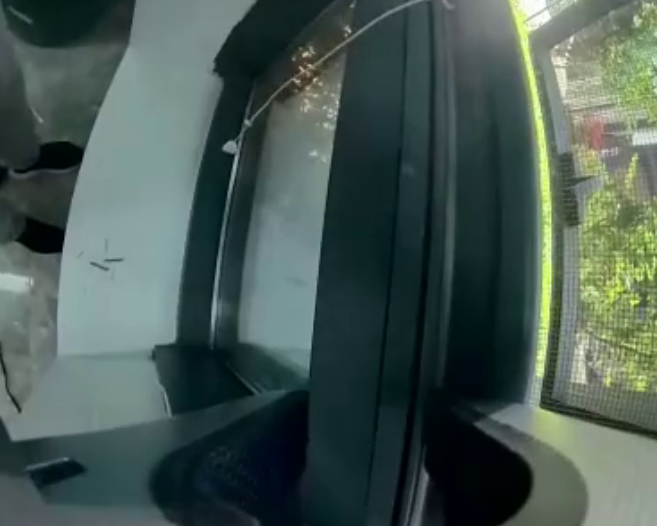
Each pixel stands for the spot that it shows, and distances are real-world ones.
What is the distance between pixel (238, 210) and pixel (153, 131), measured point to point? A rough figure will do. Tell me briefly.
About 298 mm.

the depth at pixel (153, 131)? A rough figure will do. Tell me briefly.
589 mm.

depth from camera for pixel (199, 285)
A rough figure will do. Tell me briefly.
Close to 645 mm.

Camera-to-pixel (187, 251) range? A rough figure will do. Answer in a sentence.
The depth is 637 mm.

Checking: how far is pixel (222, 165) from pixel (187, 251)? A rough figure will do. Answer in a sentence.
I get 237 mm.

is the camera less than 300 mm away from pixel (156, 212)
Return a boolean.
False

What is the distance between the camera and pixel (192, 65)? A rough figure will do. Answer in a sentence.
I'd say 619 mm.

Estimate how far from the lens pixel (222, 165) is. A rough figure will do. Answer in a sentence.
The depth is 677 mm.

